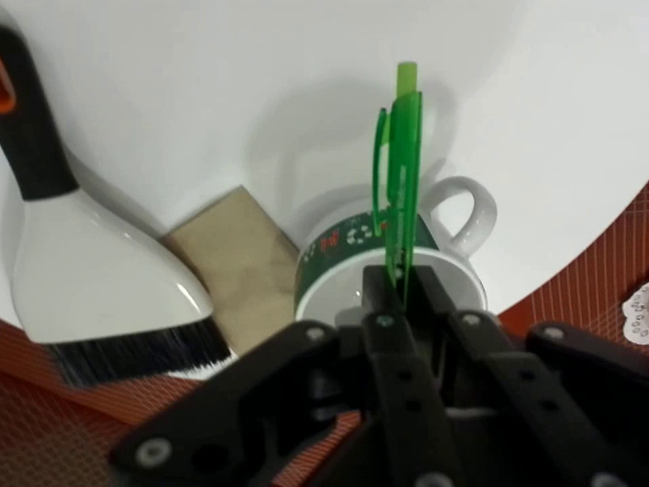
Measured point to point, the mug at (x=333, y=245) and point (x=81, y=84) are 18.4 cm apart.
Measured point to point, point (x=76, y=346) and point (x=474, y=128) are 33.5 cm apart.
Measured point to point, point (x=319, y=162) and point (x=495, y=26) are 13.6 cm apart.
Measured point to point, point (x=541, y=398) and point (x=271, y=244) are 29.4 cm apart.
